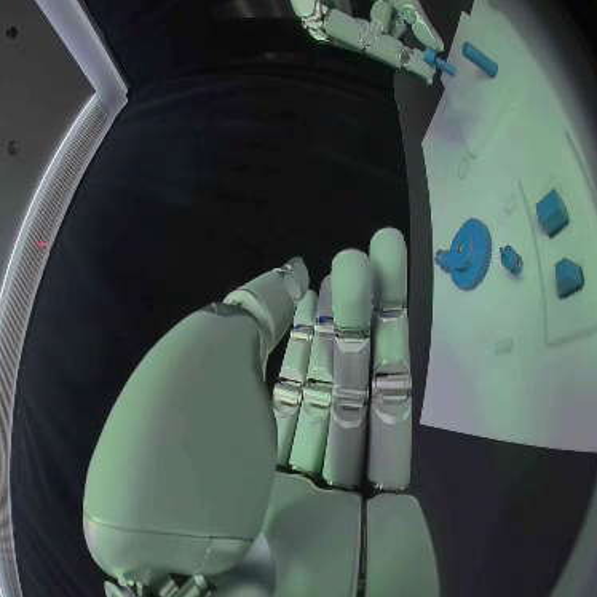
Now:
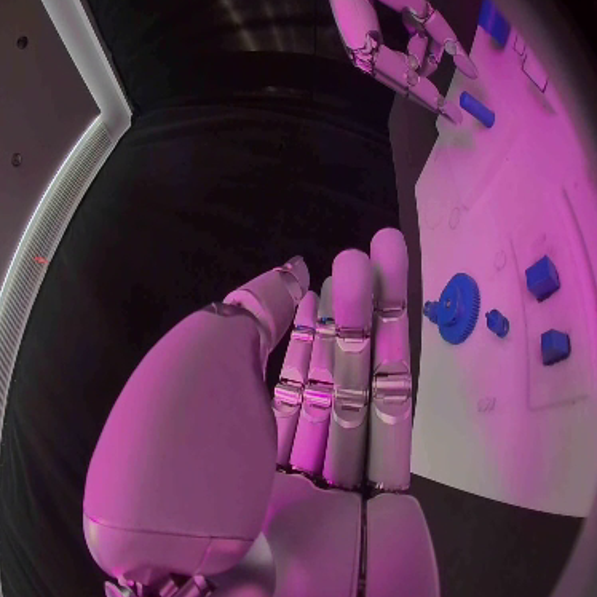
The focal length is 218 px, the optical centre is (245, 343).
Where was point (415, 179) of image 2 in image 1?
[422, 136]
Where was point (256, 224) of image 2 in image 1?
[260, 190]
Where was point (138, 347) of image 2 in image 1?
[145, 320]
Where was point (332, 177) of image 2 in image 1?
[336, 141]
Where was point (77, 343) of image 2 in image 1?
[84, 324]
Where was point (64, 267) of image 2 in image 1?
[67, 250]
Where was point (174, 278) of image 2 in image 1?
[179, 249]
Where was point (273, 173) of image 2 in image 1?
[276, 138]
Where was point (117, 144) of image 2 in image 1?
[114, 122]
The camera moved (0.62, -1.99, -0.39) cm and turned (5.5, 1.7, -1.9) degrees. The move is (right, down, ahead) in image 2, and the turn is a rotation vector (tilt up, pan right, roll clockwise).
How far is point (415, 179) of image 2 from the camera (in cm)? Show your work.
Match in image 1: (422, 136)
Lens distortion: too large to triangulate
Estimated depth: about 26.2 cm
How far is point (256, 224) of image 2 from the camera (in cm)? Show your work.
Match in image 1: (260, 190)
Lens distortion: too large to triangulate
Estimated depth: about 77.2 cm
